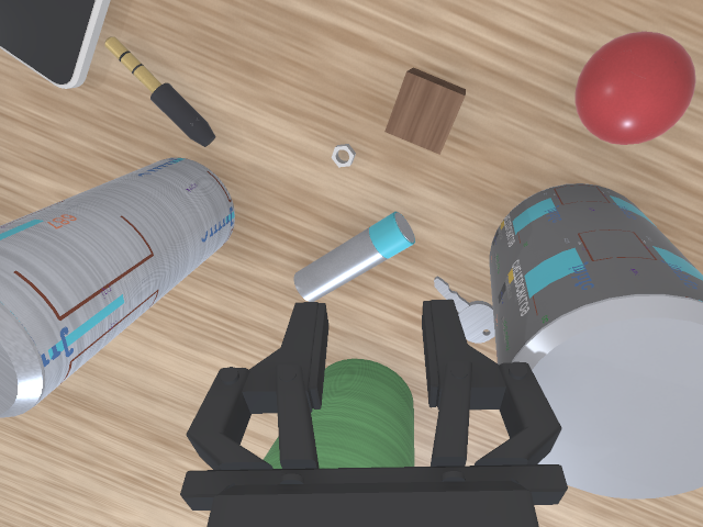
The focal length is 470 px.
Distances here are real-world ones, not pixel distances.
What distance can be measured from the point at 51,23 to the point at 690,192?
297mm

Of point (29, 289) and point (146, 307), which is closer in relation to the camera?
point (29, 289)

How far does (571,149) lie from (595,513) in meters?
0.235

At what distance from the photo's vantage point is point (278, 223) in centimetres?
25.2

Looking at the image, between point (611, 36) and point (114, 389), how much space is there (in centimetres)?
35.6

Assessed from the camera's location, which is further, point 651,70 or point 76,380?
point 76,380

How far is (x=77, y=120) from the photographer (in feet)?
0.829

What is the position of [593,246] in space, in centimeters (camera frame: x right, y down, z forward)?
(7.8, -0.6, 14.7)

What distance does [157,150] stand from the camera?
250mm

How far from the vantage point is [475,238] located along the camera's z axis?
23.1 centimetres

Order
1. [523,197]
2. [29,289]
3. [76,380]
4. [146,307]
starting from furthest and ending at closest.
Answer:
1. [76,380]
2. [523,197]
3. [146,307]
4. [29,289]

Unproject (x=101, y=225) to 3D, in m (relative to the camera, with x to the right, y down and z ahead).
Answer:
(-0.088, -0.014, 0.175)

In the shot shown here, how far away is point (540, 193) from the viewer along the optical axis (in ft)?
0.677

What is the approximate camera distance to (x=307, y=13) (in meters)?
0.205

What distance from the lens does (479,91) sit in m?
0.202

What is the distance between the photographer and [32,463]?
15.72 inches

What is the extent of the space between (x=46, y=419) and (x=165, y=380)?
120mm
